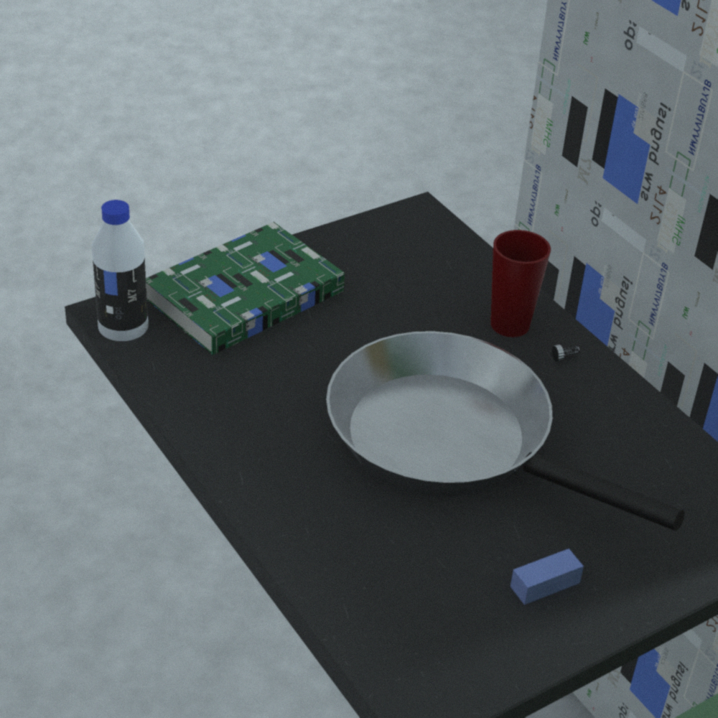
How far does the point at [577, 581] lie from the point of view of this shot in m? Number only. 1.39
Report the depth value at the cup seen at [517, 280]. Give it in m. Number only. 1.62
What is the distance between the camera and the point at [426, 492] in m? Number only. 1.46
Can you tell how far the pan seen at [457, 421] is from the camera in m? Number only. 1.55
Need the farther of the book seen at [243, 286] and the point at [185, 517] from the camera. point at [185, 517]
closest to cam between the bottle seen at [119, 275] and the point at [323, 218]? bottle seen at [119, 275]
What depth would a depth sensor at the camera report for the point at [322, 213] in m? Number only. 3.38
